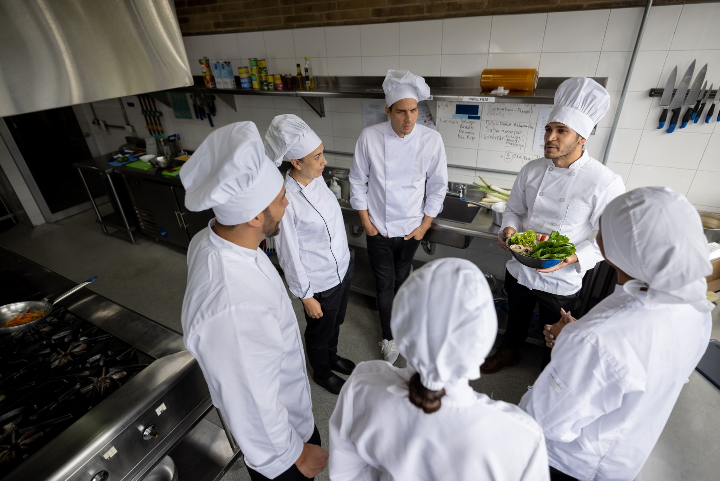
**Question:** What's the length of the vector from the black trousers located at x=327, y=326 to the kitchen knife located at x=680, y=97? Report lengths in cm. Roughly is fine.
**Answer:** Roughly 205 centimetres in a straight line.

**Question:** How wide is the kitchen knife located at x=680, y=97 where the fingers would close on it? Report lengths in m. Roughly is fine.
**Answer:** That'd be about 0.05 metres.

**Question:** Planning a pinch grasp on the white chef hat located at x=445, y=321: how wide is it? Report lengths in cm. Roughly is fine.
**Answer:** Approximately 23 centimetres.

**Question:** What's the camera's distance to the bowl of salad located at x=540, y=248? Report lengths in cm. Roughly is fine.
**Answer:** About 177 centimetres.

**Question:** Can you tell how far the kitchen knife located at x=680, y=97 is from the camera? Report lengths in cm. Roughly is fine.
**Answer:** Around 209 centimetres.

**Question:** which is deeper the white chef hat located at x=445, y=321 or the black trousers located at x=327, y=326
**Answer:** The black trousers is farther.

